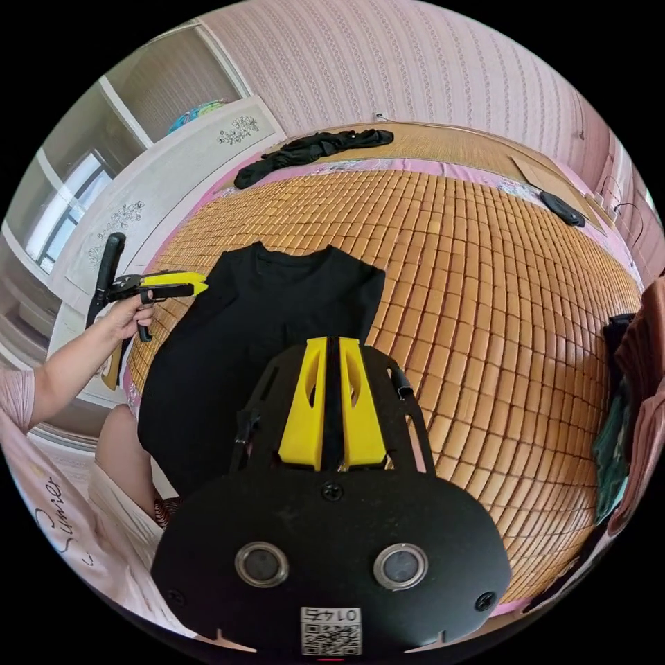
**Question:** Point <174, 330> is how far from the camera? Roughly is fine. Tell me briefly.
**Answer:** 401 millimeters, roughly.

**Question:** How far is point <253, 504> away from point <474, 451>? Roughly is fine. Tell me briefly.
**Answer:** Around 258 millimeters, point to point.

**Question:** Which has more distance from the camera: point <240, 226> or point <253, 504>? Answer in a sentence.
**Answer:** I'd go with point <240, 226>.

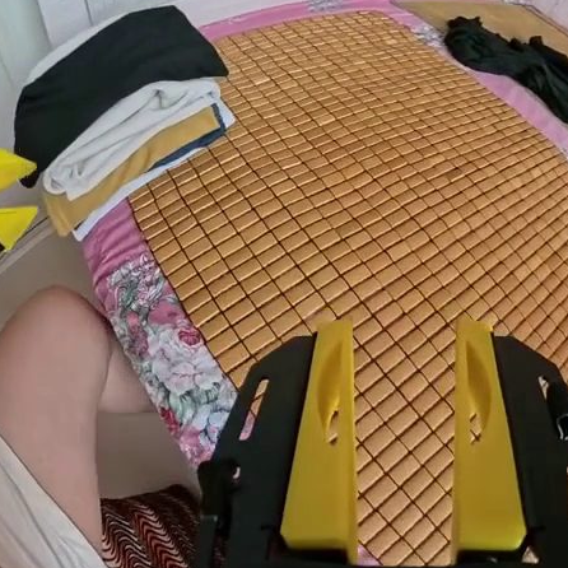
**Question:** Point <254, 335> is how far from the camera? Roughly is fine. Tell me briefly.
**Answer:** 530 millimeters, roughly.

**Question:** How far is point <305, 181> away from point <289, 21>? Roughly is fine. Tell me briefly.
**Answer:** Around 703 millimeters, point to point.

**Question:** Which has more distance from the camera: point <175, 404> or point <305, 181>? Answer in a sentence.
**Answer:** I'd go with point <305, 181>.

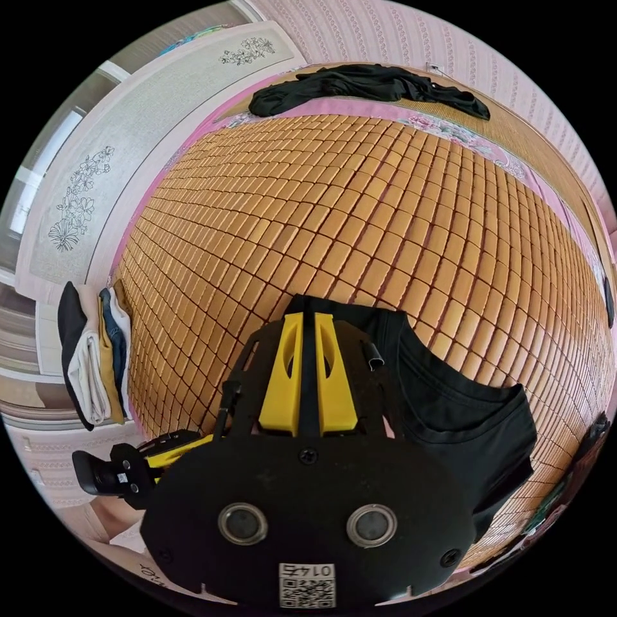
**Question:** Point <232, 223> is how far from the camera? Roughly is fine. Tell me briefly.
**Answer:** 301 millimeters, roughly.

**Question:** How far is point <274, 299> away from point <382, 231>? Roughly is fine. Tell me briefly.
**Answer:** Around 178 millimeters, point to point.

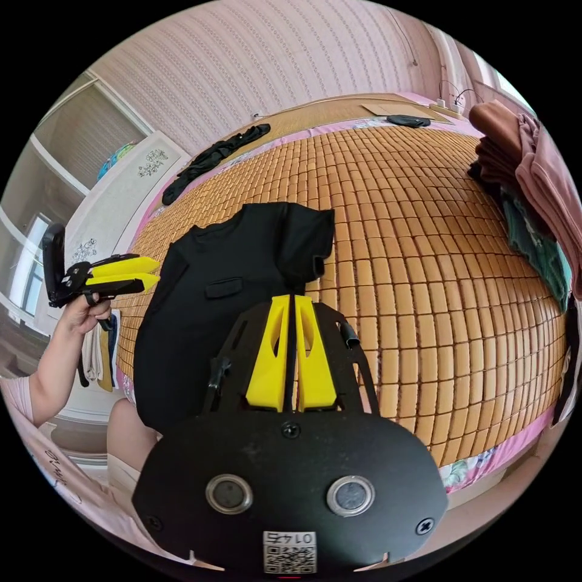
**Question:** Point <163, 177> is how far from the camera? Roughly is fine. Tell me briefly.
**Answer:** 1109 millimeters, roughly.

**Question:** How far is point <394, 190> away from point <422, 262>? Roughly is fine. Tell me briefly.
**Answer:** Around 180 millimeters, point to point.

